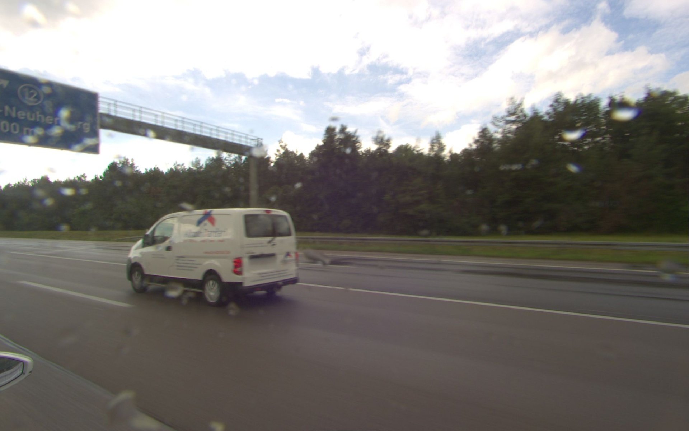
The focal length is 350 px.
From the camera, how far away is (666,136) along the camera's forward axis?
30.4m

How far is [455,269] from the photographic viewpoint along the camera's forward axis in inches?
475

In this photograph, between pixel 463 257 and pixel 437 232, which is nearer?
pixel 463 257

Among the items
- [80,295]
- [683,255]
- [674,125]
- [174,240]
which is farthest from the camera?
[674,125]

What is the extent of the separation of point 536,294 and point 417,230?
875 inches

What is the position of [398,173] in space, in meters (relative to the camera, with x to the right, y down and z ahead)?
(4.71, -4.05, 30.76)

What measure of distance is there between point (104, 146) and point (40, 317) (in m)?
18.7

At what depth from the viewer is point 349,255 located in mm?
17842

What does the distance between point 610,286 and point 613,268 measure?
4708mm

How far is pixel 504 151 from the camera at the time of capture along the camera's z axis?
3175 cm

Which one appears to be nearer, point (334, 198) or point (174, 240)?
point (174, 240)

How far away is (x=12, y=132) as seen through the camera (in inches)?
699

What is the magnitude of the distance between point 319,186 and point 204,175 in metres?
21.1

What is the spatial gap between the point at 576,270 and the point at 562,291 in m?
4.58

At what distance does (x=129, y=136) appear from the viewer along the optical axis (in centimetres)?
2173

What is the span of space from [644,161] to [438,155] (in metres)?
15.8

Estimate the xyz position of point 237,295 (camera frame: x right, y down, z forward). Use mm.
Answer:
(-1811, 1182, 5929)

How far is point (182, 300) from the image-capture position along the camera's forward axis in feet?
23.6

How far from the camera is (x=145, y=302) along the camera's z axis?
23.5 feet

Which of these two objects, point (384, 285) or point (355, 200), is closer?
point (384, 285)

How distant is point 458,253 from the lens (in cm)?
1792

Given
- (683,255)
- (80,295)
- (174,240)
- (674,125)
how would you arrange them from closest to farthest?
(174,240) → (80,295) → (683,255) → (674,125)

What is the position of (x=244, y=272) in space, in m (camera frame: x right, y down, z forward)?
(-1.75, 0.84, 6.12)
